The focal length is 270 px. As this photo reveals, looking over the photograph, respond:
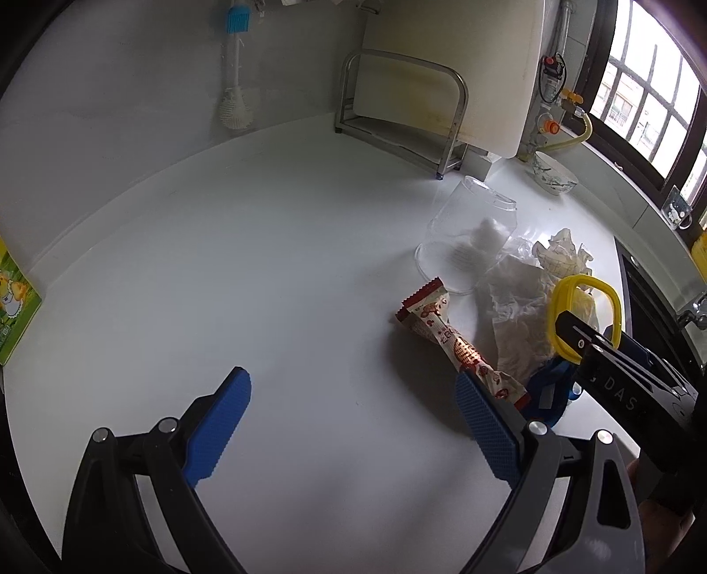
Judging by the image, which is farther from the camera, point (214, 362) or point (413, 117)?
point (413, 117)

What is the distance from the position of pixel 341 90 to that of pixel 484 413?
1.608ft

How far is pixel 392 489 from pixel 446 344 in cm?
10.2

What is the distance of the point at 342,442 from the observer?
15.3cm

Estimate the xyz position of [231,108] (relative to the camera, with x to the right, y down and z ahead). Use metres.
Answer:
(-0.159, -0.244, 0.264)

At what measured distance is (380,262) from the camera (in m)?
0.25

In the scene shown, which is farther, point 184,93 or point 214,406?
point 184,93

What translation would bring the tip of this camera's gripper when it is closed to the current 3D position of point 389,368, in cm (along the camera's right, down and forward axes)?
(2.6, 1.7, 5.7)

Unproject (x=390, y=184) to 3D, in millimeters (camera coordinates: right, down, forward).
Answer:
(49, -147, 334)

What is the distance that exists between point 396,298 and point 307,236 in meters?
0.10

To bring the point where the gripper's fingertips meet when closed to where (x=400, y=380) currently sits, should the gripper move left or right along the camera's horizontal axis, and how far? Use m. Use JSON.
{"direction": "right", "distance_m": 0.033}

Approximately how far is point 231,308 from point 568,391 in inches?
10.82

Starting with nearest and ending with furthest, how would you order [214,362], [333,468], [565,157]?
1. [333,468]
2. [214,362]
3. [565,157]

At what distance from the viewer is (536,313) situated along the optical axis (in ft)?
0.59

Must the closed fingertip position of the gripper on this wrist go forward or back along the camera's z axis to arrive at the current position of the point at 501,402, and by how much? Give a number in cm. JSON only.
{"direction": "back", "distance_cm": 5.1}

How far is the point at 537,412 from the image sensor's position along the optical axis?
0.499ft

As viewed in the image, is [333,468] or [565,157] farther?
[565,157]

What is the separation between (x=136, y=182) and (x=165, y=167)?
0.04m

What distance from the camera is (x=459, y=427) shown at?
16.5cm

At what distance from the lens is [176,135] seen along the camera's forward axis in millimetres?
240

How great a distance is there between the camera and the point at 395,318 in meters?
0.21

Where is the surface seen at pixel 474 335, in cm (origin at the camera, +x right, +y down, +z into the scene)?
(10.3, 3.3, 21.3)

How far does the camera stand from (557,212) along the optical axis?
0.39m

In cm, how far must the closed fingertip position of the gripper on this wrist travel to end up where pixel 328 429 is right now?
5.9

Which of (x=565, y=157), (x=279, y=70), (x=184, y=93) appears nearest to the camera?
(x=184, y=93)

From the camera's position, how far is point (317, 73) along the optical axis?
1.039 feet

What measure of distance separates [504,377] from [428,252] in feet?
0.47
